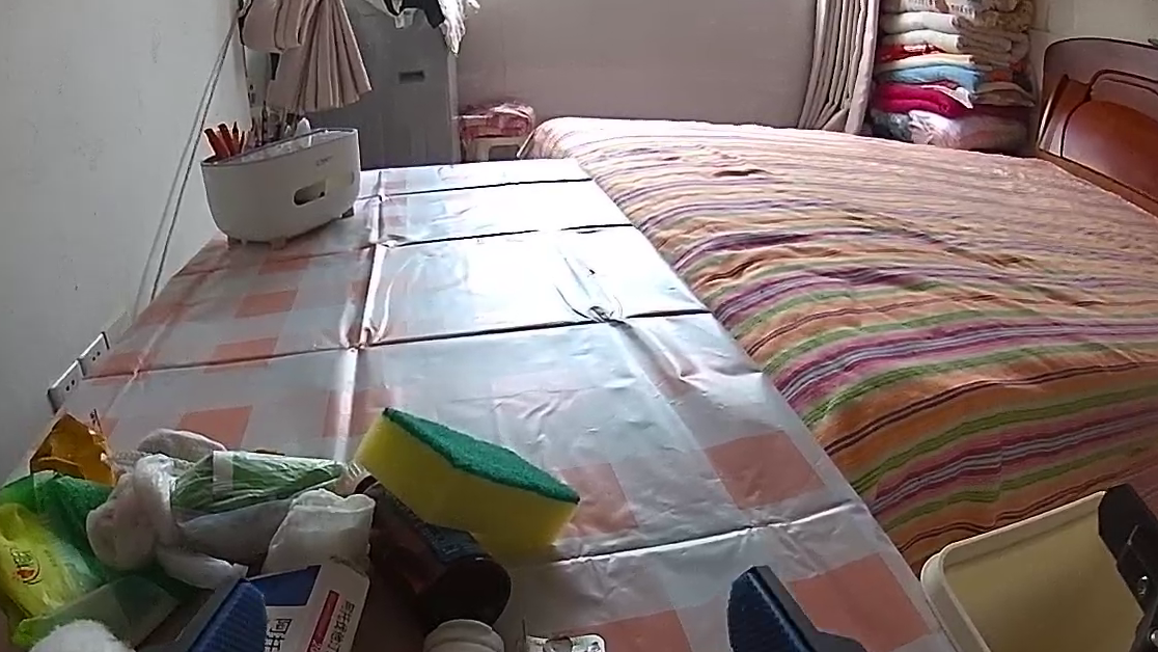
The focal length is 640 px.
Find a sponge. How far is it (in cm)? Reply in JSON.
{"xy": [467, 482], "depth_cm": 24.8}
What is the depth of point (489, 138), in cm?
232.5
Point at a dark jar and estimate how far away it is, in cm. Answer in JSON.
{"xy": [441, 565], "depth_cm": 23.8}
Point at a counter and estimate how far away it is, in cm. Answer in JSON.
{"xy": [498, 342], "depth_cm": 49.4}
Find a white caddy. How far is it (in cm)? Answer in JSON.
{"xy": [282, 196], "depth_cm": 71.1}
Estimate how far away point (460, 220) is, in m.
0.774
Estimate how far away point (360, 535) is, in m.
0.238
